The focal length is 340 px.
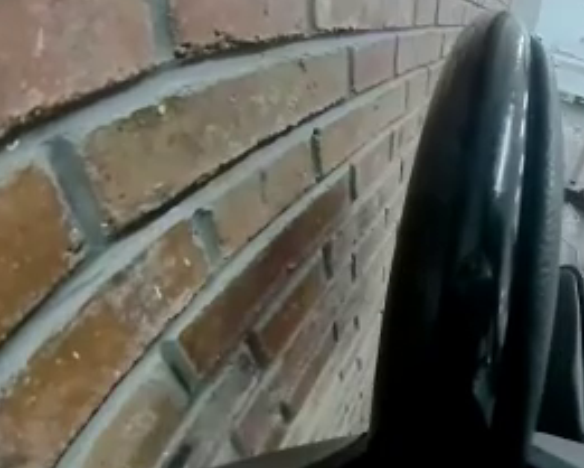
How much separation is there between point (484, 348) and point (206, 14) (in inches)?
7.40

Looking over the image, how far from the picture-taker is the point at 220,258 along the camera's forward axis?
0.22 meters

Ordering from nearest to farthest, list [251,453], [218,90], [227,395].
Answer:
[218,90], [227,395], [251,453]

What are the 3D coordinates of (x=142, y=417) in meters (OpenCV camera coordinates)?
(-0.090, 0.097, 0.184)

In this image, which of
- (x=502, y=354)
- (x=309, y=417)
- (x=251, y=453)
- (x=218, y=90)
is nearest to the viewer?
(x=502, y=354)

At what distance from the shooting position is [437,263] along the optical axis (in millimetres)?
67

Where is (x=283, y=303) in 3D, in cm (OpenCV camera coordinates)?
(-0.9, 5.9, 30.0)

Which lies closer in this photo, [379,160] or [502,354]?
[502,354]

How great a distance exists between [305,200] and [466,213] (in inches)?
9.20

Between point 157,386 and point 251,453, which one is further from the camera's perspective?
point 251,453

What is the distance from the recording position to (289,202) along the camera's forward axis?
0.28m

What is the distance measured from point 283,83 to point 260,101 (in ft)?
0.08

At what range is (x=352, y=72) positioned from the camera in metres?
0.30

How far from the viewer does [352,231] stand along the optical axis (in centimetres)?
40.1

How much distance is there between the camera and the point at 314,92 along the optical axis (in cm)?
26.4

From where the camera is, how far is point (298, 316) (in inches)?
12.97

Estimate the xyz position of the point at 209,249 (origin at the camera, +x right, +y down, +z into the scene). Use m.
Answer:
(-0.049, 0.009, 0.214)

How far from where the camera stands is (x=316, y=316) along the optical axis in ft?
1.20

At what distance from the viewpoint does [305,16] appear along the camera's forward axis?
225 millimetres

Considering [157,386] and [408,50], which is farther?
[408,50]

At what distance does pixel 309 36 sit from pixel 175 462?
29.9 centimetres

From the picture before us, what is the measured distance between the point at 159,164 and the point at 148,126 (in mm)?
18

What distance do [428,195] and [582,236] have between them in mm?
2044
